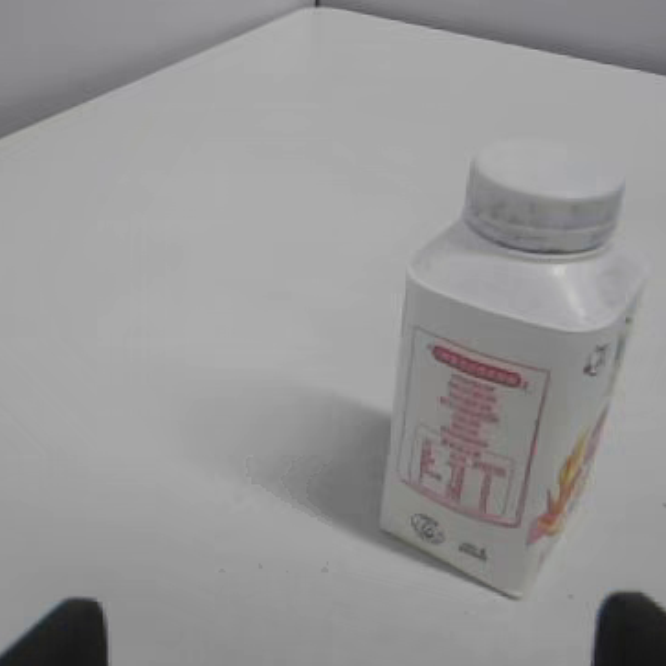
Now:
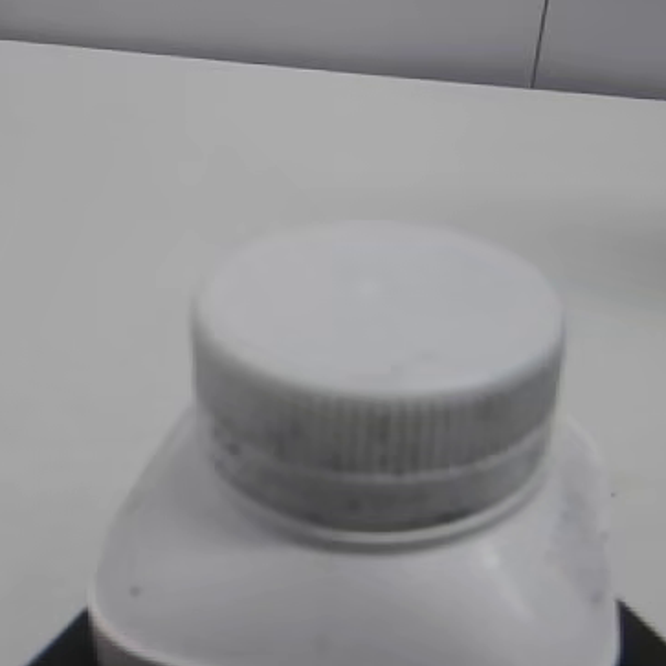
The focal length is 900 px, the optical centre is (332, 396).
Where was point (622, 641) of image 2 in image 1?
on the gripper
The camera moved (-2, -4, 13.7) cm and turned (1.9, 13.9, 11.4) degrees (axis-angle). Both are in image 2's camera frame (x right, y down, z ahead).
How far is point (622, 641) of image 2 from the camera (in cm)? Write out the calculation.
In image 1: it moves with the camera, so can't triangulate
Depth ≈ 10.2 cm
